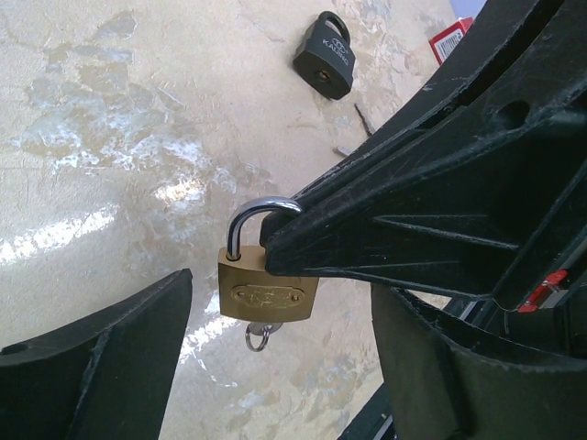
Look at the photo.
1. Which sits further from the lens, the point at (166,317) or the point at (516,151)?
the point at (166,317)
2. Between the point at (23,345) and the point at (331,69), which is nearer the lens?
the point at (23,345)
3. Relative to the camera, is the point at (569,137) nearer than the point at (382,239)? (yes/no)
yes
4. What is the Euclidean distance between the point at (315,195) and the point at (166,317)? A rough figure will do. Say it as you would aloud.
sixty-four millimetres
